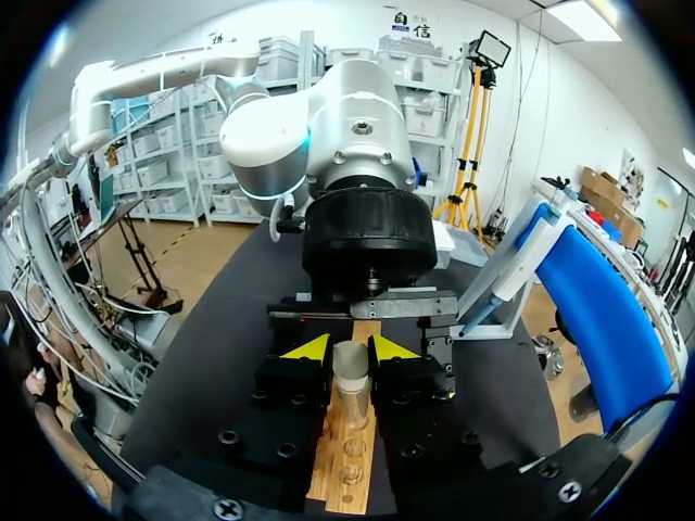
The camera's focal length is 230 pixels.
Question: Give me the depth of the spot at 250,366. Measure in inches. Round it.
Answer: ~12 inches

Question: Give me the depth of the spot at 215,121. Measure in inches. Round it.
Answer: ~62 inches

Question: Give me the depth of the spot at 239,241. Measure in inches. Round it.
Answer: ~77 inches

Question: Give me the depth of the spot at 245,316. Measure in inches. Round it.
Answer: ~15 inches

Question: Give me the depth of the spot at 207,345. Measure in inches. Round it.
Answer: ~13 inches

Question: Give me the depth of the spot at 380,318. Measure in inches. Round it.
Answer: ~6 inches

